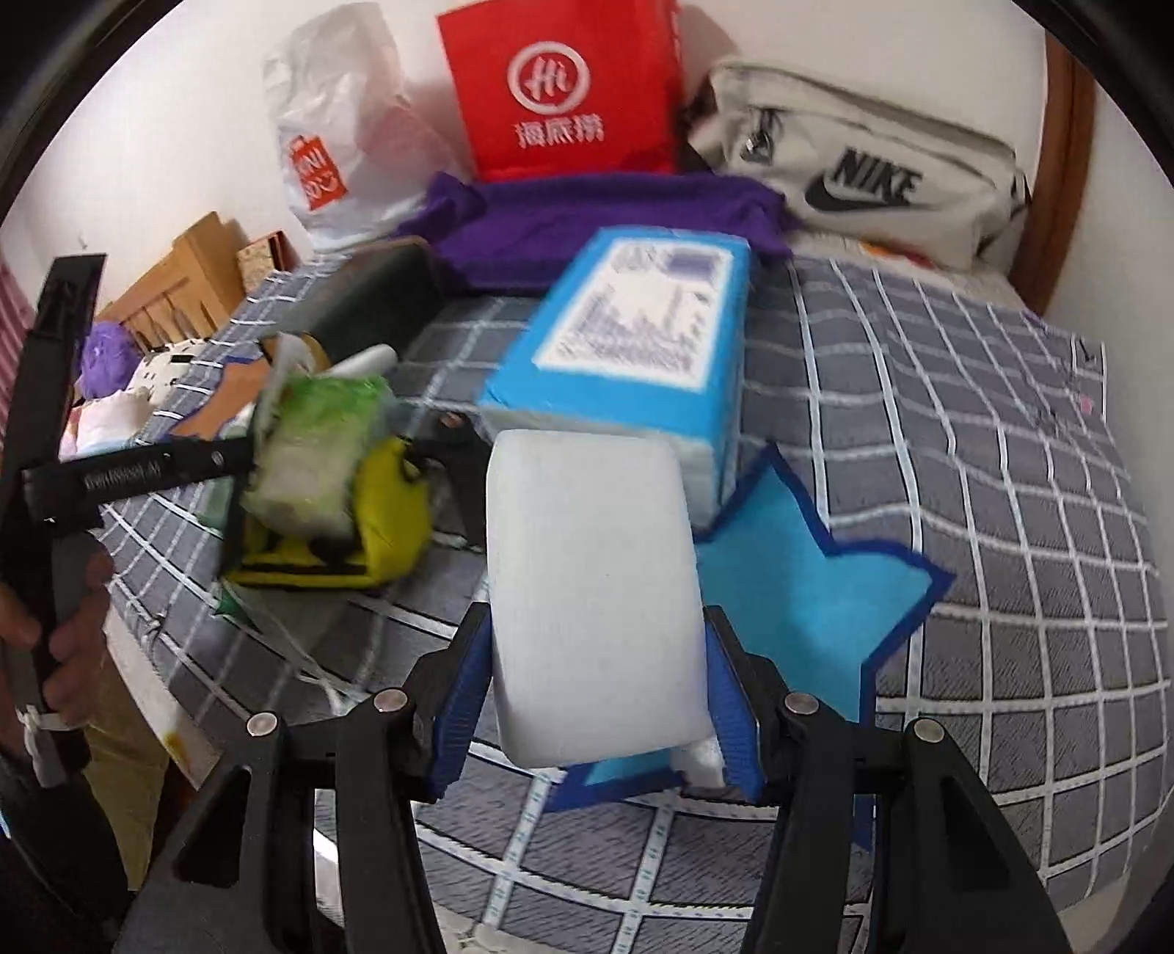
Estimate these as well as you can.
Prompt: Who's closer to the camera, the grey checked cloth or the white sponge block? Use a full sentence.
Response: Between the white sponge block and the grey checked cloth, the nearer to the camera turns out to be the white sponge block.

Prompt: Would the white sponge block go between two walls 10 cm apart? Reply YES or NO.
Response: YES.

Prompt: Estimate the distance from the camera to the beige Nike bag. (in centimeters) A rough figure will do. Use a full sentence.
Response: Seen from the camera, the beige Nike bag lies at a depth of 27 cm.

